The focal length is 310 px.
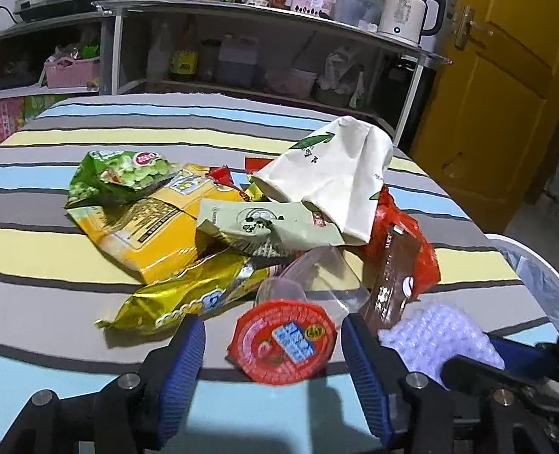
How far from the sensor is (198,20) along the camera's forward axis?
102.7 cm

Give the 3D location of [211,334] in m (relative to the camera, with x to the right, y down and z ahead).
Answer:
(-0.034, 0.055, 0.149)

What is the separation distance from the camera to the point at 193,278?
14.5cm

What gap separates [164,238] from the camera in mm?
172

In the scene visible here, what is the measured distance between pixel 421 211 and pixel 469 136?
1.09m

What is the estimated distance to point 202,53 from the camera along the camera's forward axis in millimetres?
1105

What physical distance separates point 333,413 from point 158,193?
0.17m

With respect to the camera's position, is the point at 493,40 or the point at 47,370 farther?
the point at 493,40

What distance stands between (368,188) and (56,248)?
0.21 m

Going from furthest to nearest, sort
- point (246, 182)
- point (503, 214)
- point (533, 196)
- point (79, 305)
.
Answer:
point (533, 196)
point (503, 214)
point (246, 182)
point (79, 305)

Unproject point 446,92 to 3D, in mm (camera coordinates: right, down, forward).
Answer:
(636, -518, 984)

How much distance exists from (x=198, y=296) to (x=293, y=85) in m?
1.20

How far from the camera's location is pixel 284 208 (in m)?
0.19

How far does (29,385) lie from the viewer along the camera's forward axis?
9.5 cm

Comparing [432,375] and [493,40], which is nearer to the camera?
[432,375]

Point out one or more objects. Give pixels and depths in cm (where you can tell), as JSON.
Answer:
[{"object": "striped table", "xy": [0, 289]}, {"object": "red round lid", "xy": [283, 339], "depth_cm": 12.6}, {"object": "kettle", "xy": [406, 10], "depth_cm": 75.1}, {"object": "brown wrapper", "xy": [391, 284], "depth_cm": 16.7}, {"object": "white paper bag", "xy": [340, 177], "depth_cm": 20.0}, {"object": "yellow door", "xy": [511, 52], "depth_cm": 86.0}]

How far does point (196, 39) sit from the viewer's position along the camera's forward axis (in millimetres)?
1066

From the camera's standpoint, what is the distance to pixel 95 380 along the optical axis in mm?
111
